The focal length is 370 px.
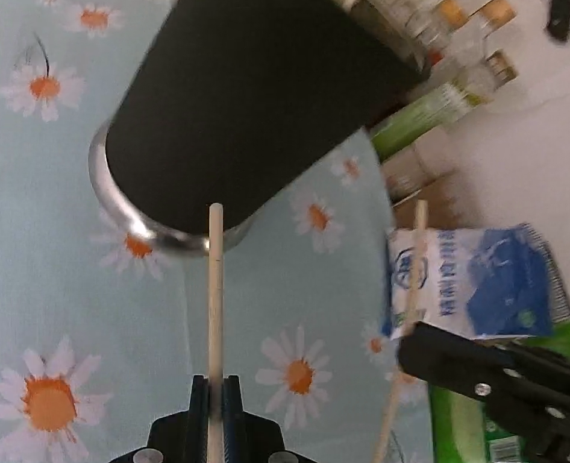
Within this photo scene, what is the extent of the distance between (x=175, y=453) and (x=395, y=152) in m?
0.394

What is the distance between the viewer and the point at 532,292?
0.277m

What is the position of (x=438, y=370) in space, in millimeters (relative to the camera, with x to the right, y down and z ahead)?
(63, 52, 133)

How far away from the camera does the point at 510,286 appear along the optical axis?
0.954 ft

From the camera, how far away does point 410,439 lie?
280mm

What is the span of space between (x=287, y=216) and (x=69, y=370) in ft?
0.625

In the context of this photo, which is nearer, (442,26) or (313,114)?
(313,114)

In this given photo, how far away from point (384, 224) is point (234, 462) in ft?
1.081

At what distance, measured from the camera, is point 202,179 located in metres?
0.172

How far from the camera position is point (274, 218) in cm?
27.7

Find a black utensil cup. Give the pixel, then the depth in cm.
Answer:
(251, 91), 13.2 cm

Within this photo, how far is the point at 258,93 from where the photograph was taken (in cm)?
13.1

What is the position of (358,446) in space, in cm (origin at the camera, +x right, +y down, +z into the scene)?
(6.1, 15.4, 24.0)

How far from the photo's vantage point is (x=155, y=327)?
18.4 cm

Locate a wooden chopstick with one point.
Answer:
(214, 284)

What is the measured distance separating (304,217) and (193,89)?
17.6 centimetres

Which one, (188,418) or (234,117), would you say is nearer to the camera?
(188,418)

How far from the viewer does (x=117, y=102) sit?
234 mm

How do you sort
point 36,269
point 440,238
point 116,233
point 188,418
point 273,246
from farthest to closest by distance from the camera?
point 440,238
point 273,246
point 116,233
point 36,269
point 188,418
